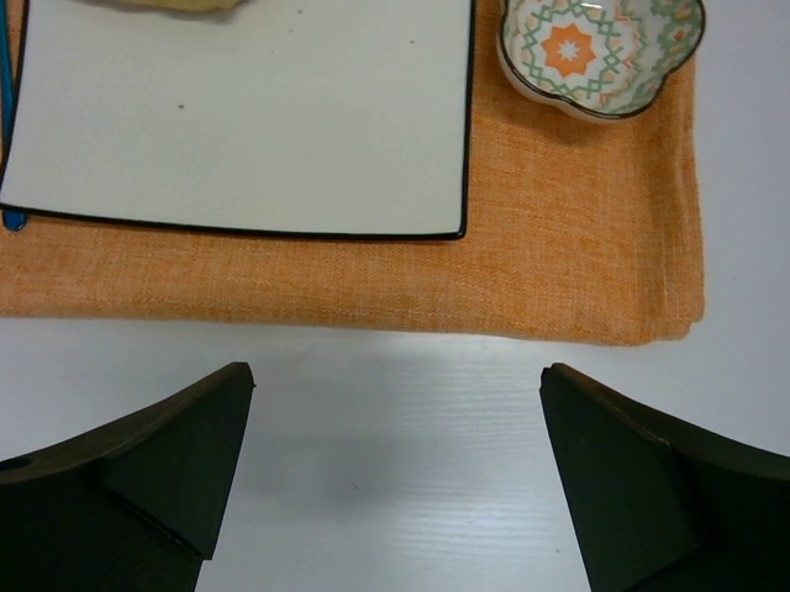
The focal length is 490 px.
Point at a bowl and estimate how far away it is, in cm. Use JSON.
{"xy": [601, 49], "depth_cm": 25.8}
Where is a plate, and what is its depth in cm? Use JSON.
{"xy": [246, 123], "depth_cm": 23.9}
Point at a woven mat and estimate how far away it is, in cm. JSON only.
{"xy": [372, 278], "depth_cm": 23.7}
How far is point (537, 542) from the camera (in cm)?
26.2
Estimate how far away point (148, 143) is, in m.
0.233
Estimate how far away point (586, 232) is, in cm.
25.6
